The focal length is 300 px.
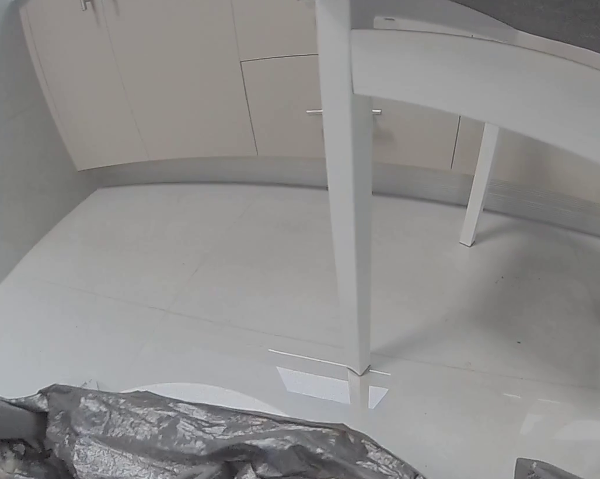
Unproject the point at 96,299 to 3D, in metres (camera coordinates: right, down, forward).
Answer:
(-0.454, 0.108, 0.617)

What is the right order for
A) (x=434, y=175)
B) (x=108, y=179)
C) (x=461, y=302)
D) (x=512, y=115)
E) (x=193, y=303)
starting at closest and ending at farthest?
1. (x=512, y=115)
2. (x=461, y=302)
3. (x=193, y=303)
4. (x=434, y=175)
5. (x=108, y=179)

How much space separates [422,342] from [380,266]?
18.3 centimetres

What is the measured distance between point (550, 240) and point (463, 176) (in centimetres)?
25.2

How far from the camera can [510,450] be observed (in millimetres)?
249

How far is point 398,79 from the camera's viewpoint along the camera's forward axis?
0.158m

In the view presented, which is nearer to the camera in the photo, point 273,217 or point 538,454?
point 538,454

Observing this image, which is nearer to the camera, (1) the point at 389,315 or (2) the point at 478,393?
(2) the point at 478,393

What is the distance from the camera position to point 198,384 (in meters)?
0.413

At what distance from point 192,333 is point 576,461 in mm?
616

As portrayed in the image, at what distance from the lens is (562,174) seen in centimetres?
47.4

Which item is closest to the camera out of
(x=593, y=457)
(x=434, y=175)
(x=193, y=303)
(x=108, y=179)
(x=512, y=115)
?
(x=512, y=115)

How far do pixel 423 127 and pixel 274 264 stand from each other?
0.401 m

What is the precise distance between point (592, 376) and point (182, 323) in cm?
69.3

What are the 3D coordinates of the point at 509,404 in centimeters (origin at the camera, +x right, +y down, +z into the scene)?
(27.6, 21.0, 29.6)

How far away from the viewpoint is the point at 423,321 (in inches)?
17.04

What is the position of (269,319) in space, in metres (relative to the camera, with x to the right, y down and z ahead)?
(-0.052, 0.129, 0.491)

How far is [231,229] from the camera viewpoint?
0.726 m

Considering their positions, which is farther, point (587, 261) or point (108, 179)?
point (108, 179)

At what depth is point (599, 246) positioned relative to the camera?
506 millimetres

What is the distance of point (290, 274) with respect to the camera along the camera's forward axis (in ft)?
1.864

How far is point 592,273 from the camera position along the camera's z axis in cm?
44.9
